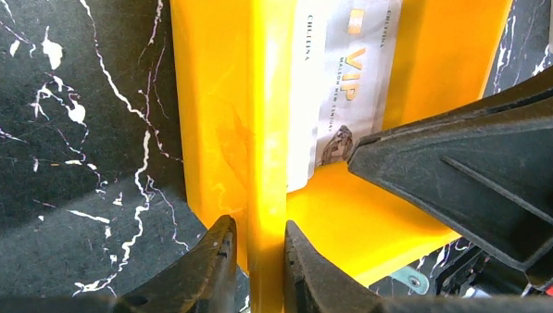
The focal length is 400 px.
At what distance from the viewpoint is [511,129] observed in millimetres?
144

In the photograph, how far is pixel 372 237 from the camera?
18.5cm

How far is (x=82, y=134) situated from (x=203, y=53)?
56 millimetres

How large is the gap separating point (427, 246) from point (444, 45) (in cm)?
11.0

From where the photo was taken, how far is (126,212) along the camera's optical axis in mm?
170

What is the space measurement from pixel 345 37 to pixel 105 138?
4.62 inches

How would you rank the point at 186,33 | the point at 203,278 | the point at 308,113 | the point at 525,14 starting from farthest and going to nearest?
the point at 525,14 > the point at 308,113 > the point at 186,33 > the point at 203,278

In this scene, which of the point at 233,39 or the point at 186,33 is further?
the point at 186,33

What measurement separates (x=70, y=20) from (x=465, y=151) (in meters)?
0.15

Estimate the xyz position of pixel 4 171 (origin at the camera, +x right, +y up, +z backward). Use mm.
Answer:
(-94, -5, -134)

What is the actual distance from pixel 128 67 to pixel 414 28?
6.13 inches

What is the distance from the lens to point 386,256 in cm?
17.7

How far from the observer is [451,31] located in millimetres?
219

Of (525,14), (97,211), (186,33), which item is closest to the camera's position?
(186,33)

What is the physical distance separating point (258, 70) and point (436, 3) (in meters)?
0.16

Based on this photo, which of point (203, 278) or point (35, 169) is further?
point (35, 169)

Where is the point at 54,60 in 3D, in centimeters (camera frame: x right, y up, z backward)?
(-7.4, 3.2, -13.1)

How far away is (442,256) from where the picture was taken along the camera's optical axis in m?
0.43

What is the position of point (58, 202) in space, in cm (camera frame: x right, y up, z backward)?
(-8.4, -1.8, -15.0)

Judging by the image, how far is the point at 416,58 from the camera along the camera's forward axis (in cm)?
23.2

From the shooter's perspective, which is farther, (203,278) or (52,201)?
(52,201)

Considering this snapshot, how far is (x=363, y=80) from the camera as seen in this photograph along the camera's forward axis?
212 mm

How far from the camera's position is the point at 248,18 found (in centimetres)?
9.1
